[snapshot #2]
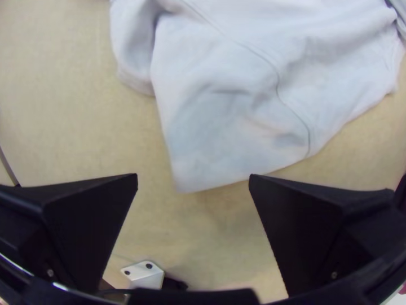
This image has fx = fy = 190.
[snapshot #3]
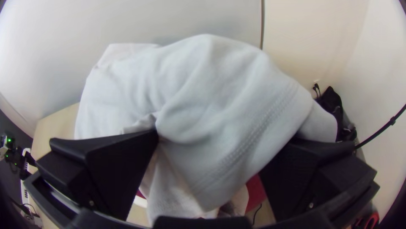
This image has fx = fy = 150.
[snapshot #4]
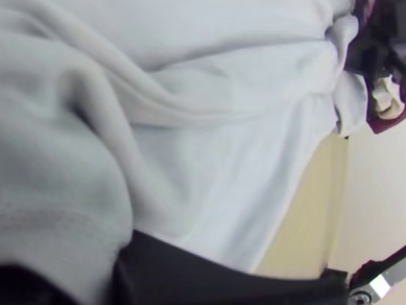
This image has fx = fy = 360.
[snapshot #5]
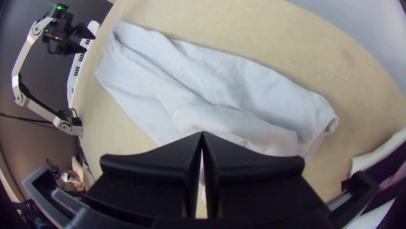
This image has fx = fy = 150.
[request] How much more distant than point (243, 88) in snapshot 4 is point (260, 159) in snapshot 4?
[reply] around 0.063 metres
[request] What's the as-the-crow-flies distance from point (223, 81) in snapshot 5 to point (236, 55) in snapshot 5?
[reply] around 0.056 metres
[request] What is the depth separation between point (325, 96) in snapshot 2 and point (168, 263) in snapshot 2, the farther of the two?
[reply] around 0.049 metres
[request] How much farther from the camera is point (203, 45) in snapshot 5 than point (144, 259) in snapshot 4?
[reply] 0.178 metres
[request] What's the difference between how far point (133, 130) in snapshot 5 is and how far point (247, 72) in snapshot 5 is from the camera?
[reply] around 0.114 metres
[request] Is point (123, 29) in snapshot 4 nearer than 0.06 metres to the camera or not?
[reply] nope
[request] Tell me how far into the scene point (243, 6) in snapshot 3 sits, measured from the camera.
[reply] around 0.388 metres
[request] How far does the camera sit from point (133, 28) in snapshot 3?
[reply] around 0.376 metres
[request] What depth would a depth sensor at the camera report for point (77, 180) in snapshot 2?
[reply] around 0.166 metres
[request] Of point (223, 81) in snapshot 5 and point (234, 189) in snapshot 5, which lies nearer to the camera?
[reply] point (234, 189) in snapshot 5
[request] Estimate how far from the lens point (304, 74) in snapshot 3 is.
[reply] around 0.722 metres
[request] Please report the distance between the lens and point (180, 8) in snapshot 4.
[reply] around 0.139 metres
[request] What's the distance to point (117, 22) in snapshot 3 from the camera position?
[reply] around 0.342 metres
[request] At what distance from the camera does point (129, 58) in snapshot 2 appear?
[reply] around 0.133 metres
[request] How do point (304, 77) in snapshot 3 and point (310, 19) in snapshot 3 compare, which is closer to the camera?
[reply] point (310, 19) in snapshot 3
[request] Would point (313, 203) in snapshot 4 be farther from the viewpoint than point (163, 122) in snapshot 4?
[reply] yep
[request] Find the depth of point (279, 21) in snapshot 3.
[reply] around 0.432 metres
